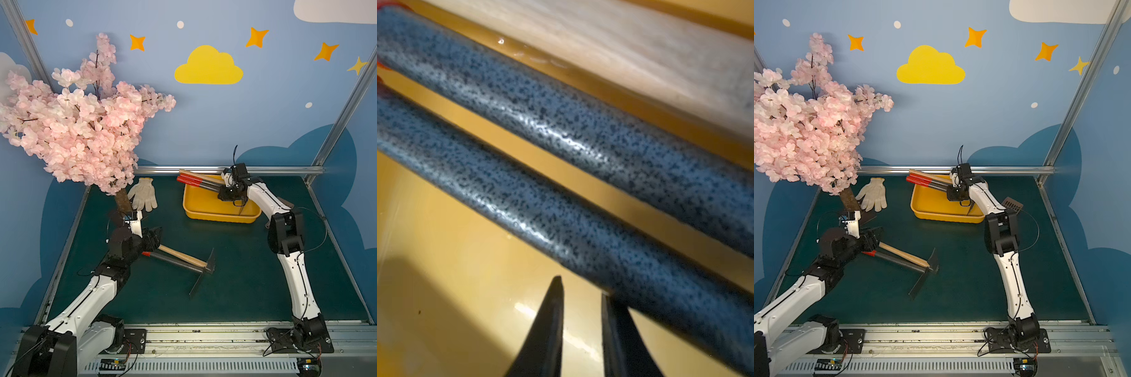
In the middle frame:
> to reach the wooden handle at 640,58 do the jaws go right? Write 1 for yes and 0 for no.
1
